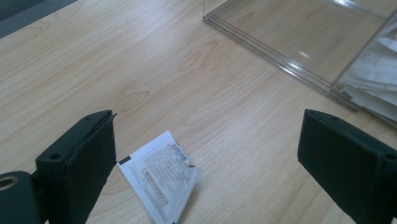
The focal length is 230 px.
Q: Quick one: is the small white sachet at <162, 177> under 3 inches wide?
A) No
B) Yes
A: B)
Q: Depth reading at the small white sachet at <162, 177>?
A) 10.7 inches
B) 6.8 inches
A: B)
